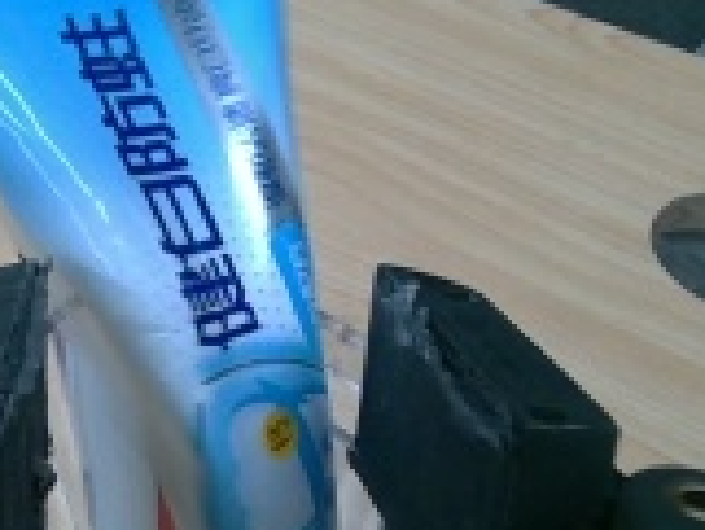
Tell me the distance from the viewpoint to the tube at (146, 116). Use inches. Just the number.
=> 3.7
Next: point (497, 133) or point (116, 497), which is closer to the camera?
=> point (116, 497)
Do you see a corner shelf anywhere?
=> Nope
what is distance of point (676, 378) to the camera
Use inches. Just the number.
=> 11.1
